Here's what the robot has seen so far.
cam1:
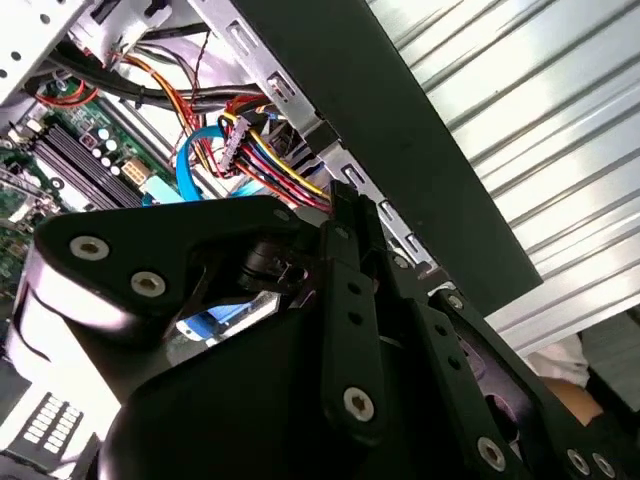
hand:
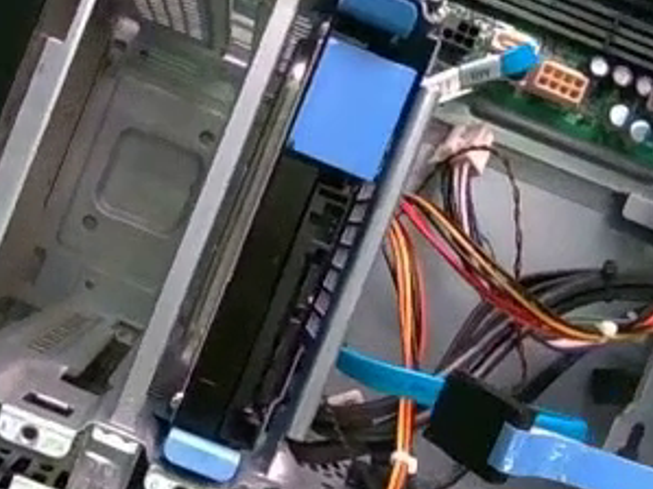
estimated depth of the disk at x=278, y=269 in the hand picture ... 19 centimetres
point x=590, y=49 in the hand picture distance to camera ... 33 centimetres
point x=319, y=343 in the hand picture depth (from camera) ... 20 centimetres
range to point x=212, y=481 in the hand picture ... 19 centimetres
